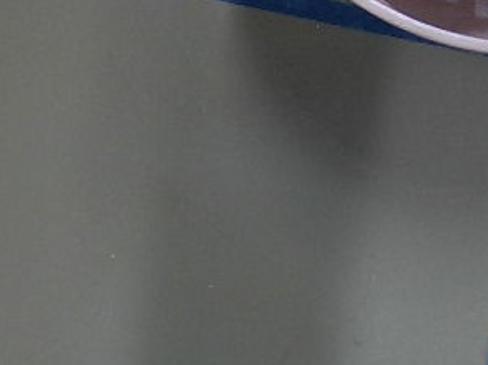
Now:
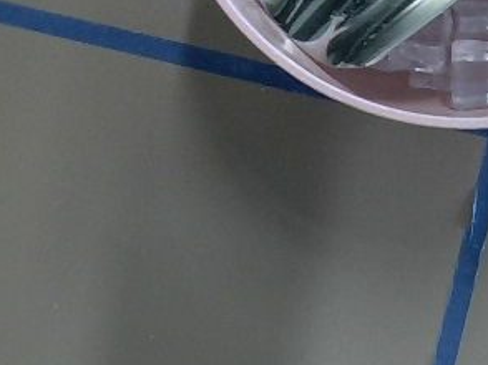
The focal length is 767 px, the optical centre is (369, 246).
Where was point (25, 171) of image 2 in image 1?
[77, 119]
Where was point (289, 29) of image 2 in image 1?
out of view
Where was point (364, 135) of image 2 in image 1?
[424, 72]
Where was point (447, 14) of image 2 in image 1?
out of view
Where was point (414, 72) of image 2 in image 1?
out of view
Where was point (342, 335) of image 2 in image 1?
[404, 283]
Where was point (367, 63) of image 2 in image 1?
out of view
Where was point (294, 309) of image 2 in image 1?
[354, 256]
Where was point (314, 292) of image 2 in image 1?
[374, 239]
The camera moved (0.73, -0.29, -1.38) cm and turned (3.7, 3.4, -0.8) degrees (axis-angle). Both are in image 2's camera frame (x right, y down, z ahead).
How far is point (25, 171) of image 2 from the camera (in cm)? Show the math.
In image 1: (77, 119)
Lens distortion: small
Corrected for the turn = (77, 119) rotated by (-3.7, -3.4, 0.8) degrees = (28, 163)
Parallax in y = 163 − 171 = -8 px, too small to triangulate
Estimated depth ≈ 35.2 cm
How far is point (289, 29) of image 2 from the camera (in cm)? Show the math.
In image 1: out of view, so can't triangulate
Estimated depth ≈ 28.4 cm
